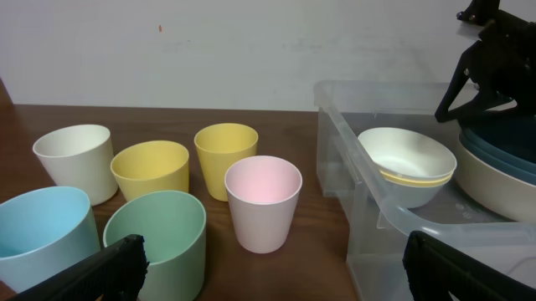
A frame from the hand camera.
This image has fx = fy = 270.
1. Sideways, where's the pink cup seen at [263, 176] compared to the fingertips, in centimeters?
left 0.7
2. What's the camera's distance to the pink cup, in centimeters? Leave out the unit.
30.4
